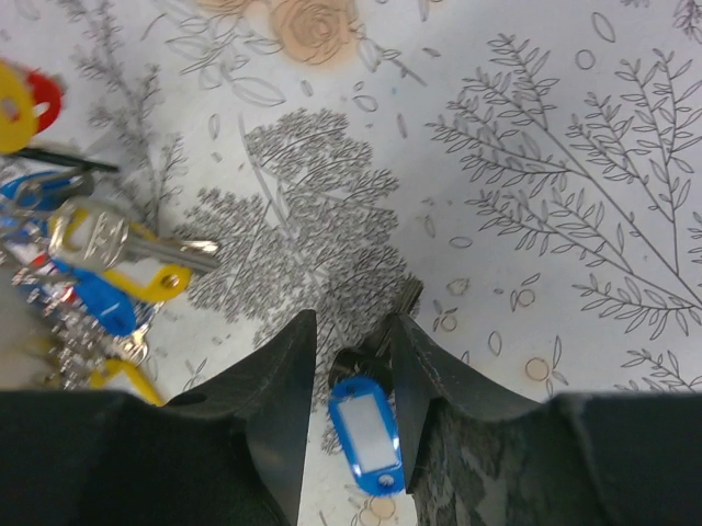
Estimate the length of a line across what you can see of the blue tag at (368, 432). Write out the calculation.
Actual size ≈ 4.8 cm
Edges: (348, 379), (391, 493)
Size in the image = √((391 - 348)² + (493 - 379)²) = 122 px
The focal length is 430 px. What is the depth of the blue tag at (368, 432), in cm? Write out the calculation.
Distance from the camera = focal length × actual size / size in the image = 430 × 4.8 / 122 = 16.9 cm
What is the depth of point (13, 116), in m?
0.109
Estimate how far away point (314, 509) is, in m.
0.169
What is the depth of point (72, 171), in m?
0.140
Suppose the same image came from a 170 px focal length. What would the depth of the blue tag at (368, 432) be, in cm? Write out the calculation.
Distance from the camera = focal length × actual size / size in the image = 170 × 4.8 / 122 = 6.7 cm
